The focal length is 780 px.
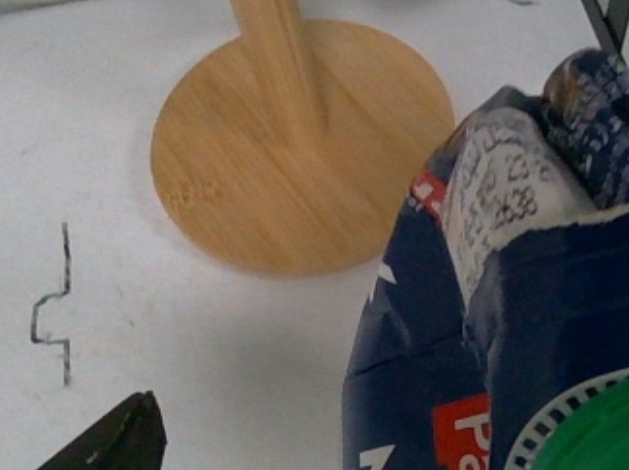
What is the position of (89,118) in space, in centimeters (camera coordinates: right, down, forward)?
(-10.0, -5.2, 35.7)

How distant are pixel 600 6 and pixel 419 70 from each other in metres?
0.09

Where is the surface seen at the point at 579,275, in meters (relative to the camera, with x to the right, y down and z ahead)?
(0.023, 0.004, 0.065)

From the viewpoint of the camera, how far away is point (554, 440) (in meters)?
0.06

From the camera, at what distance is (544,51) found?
0.34 meters

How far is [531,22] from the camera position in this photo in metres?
0.35

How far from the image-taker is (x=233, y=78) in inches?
13.35

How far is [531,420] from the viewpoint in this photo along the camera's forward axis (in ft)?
0.21

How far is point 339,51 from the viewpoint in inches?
13.32

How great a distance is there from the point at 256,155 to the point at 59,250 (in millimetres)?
89

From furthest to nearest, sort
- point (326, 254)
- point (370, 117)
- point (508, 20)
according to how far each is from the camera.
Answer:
point (508, 20) → point (370, 117) → point (326, 254)

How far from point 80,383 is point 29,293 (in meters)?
0.05

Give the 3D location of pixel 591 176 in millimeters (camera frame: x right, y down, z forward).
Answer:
(30, -6, 81)

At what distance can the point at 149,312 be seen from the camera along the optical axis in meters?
0.31

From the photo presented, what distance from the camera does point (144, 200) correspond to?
0.33m

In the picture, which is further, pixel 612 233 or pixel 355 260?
pixel 355 260

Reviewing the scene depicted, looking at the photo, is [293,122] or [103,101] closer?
[293,122]

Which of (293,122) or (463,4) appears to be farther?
(463,4)

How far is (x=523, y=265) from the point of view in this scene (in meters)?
0.07

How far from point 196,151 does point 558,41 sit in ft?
0.55

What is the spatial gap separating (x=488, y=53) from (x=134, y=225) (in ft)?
0.56

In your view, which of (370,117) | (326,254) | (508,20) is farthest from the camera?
(508,20)

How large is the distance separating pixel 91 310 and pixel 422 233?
0.680ft
